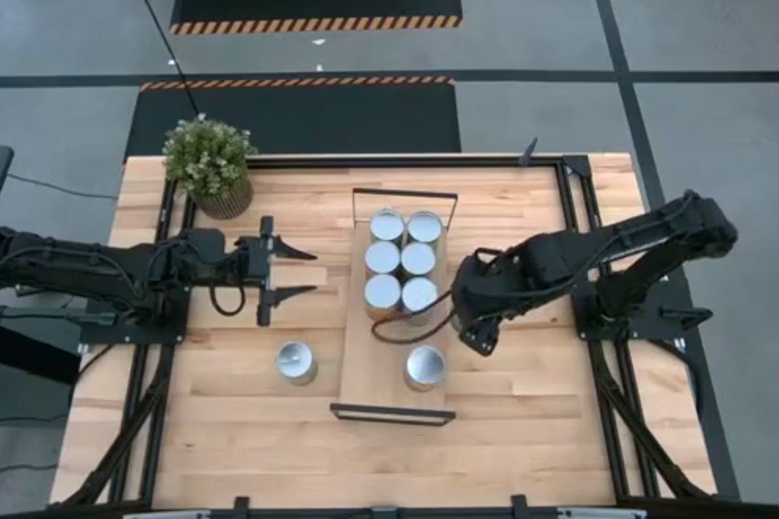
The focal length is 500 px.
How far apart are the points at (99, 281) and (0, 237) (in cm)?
16.0
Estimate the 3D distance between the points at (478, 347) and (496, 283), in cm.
14.1
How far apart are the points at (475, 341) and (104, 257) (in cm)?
57.4
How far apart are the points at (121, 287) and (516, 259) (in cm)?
68.4
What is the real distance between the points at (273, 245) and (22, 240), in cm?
35.7
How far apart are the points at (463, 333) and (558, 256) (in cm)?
20.6
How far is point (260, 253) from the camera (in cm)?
76.8
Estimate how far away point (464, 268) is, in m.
0.768
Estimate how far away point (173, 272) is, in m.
0.765
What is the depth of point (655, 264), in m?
0.785
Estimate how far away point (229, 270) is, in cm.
80.1
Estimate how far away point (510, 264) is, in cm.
66.1
